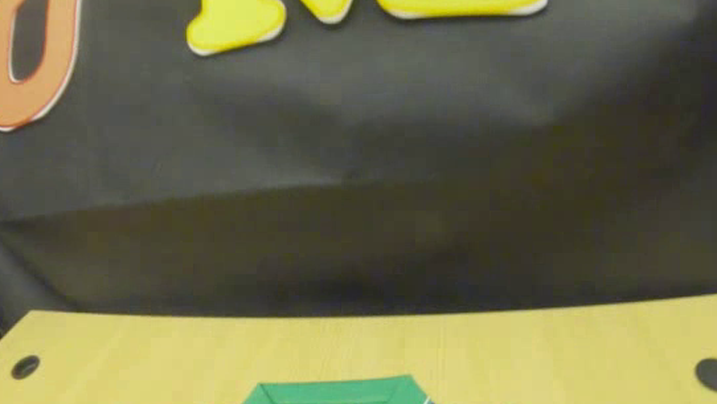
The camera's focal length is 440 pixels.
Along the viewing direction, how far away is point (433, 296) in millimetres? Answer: 448
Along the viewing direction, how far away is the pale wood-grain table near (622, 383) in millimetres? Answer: 302
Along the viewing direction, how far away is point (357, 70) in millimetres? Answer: 367
